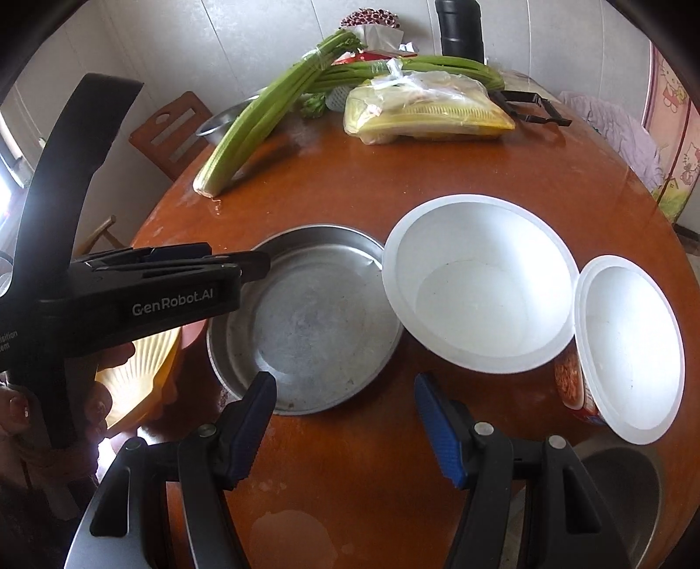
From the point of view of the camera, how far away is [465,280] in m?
0.167

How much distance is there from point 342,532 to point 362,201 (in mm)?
259

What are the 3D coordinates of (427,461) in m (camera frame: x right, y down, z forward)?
(0.044, 0.086, 0.125)

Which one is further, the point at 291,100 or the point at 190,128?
the point at 190,128

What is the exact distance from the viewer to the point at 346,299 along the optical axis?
0.185m

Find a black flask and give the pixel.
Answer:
(460, 31)

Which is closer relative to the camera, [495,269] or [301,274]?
[495,269]

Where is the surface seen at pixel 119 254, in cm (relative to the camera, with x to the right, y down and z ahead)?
(-14.3, -3.3, 12.1)

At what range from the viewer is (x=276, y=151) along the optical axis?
0.341m

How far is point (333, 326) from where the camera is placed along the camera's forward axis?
178mm

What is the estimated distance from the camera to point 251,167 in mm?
332

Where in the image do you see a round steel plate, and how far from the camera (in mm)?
(306,319), 185 mm

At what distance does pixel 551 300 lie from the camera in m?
0.114

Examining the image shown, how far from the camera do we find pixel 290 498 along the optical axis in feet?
0.419

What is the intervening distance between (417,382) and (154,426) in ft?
0.693

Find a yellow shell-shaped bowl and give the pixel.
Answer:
(135, 385)

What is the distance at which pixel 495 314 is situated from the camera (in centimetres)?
15.2

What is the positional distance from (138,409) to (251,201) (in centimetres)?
24.7

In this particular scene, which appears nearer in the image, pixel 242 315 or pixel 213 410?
pixel 213 410

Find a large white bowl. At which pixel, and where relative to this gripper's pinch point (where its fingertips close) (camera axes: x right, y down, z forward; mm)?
(476, 288), offset (85, -48, 34)

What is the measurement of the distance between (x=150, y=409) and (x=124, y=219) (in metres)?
1.134
